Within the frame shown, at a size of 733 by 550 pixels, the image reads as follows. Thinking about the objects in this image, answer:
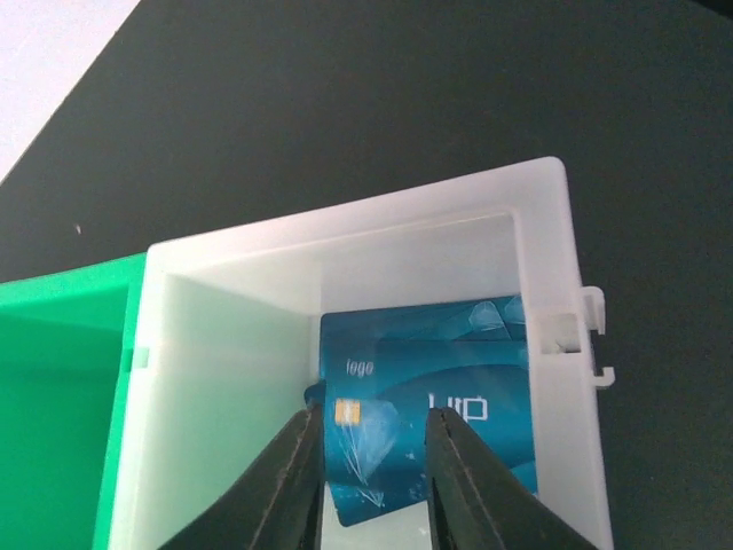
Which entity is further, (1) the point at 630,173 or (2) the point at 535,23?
(2) the point at 535,23

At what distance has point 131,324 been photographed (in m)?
0.139

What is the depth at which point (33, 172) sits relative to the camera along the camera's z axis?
381 mm

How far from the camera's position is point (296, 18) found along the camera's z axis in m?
0.262

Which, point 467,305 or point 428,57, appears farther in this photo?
point 428,57

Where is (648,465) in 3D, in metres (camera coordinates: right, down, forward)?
(0.086, 0.057, 0.133)

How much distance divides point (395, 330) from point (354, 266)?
0.055 metres

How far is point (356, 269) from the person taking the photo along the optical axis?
0.129 meters

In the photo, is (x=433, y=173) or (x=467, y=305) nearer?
(x=467, y=305)

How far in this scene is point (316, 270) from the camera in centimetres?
12.9

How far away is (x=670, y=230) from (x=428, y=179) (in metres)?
0.090

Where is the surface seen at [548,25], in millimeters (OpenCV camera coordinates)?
(77, -104, 184)

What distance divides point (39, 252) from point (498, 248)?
0.367m

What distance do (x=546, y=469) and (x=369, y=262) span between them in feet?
0.213

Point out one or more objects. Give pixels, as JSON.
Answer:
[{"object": "blue credit cards", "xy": [458, 401]}]

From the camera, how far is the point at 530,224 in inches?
3.43

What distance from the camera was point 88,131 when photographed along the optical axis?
0.351 m

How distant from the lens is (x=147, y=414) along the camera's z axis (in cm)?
12.4
